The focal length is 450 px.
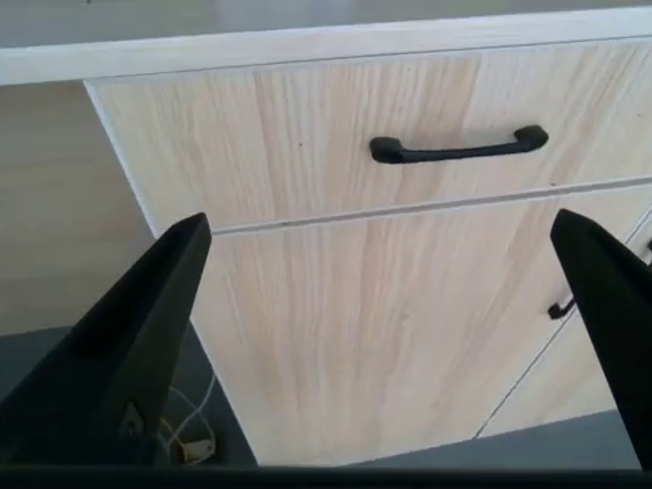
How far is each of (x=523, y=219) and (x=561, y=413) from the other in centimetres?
70.6

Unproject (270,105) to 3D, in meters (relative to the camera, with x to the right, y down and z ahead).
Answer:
(-0.034, -0.088, 0.279)

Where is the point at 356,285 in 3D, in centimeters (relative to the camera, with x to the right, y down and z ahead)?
(3.1, 4.1, 44.3)

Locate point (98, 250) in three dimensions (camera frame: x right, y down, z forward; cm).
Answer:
(-47.9, 1.3, 95.5)

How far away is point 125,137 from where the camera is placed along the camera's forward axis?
0.903 feet

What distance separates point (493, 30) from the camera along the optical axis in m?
0.27

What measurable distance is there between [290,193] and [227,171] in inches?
2.10

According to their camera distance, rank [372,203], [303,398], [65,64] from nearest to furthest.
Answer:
1. [65,64]
2. [372,203]
3. [303,398]

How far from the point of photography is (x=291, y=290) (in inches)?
17.03

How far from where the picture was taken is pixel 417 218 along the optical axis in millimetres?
380

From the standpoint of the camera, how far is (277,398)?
610 mm

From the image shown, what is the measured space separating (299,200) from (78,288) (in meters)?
0.89

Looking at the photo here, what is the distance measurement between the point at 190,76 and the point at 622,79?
0.30 meters

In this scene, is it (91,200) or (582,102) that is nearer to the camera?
(582,102)

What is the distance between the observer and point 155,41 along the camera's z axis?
228 mm

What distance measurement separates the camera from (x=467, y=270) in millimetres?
448

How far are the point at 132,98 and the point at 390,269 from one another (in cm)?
26.7

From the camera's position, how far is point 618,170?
37.2 cm

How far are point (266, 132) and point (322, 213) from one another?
10.0 cm

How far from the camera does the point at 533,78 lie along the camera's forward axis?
0.30 metres

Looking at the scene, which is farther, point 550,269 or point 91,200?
point 91,200

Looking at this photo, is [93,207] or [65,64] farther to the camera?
[93,207]

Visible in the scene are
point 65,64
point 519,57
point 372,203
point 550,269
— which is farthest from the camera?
point 550,269
